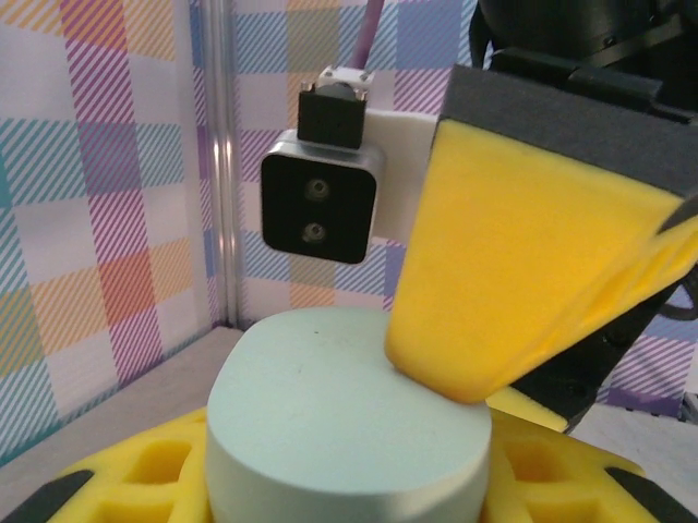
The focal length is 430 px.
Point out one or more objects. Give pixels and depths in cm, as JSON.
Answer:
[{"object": "mint charging case", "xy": [338, 420], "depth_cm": 5.6}]

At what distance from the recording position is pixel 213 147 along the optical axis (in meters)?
0.721

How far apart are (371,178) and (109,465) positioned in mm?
106

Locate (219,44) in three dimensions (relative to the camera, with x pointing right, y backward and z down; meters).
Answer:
(-0.196, -0.676, -0.349)

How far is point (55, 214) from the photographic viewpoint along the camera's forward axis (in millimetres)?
487

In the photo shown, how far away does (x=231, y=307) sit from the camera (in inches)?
31.80

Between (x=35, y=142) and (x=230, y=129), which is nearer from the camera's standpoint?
(x=35, y=142)

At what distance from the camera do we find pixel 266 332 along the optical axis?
0.251ft

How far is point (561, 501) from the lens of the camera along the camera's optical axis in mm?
55

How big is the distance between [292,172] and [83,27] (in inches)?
20.10

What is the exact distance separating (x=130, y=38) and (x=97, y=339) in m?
0.396

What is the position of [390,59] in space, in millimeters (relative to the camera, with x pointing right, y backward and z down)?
(70, -621, -297)

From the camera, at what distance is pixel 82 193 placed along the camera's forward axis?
0.515 m

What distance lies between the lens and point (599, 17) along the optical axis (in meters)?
0.147

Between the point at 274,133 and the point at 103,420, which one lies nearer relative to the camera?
the point at 103,420

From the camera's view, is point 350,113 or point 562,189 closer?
point 562,189

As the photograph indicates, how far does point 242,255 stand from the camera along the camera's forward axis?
2.616ft

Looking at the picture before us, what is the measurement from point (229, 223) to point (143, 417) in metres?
0.359
